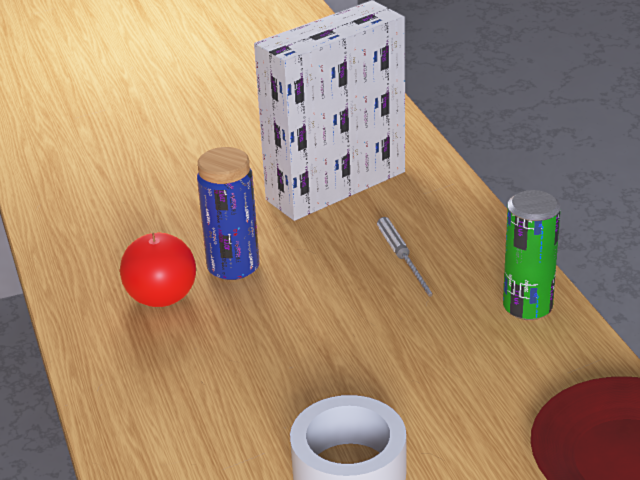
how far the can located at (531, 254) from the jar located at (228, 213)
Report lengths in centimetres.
32
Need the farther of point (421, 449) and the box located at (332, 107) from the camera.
box located at (332, 107)
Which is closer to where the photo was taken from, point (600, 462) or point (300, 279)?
point (600, 462)
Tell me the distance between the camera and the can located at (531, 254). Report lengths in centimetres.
133
